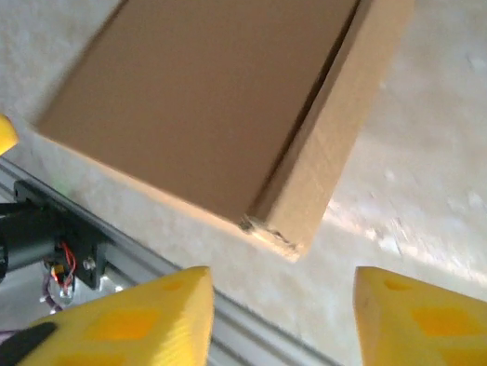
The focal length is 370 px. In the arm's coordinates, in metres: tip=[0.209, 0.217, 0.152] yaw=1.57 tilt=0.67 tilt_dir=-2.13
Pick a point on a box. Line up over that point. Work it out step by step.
Box: pixel (235, 69)
Spot straight below the gripper: (420, 183)
Offset right in the image ~ -0.055 m
Offset up in the image ~ 0.061 m
Image right, in the arm's axes = (cos(yaw), sin(yaw)) = (cos(1.57), sin(1.57)) = (0.001, 1.000)
Image up, in the arm's axes = (-sin(yaw), cos(yaw)) = (-1.000, 0.001)
Move = offset right * image right + offset up * image up = -0.055 * (0.001, 1.000) + 0.061 * (-1.000, 0.001) = (-0.061, -0.055) m
Goal = tip + move = (0.209, 0.217) + (-0.061, -0.055) = (0.148, 0.162) m
Length of the move = sqrt((-0.061)**2 + (-0.055)**2) = 0.082 m
Already lined up (within 0.02 m)? 0.082 >= 0.02, so no
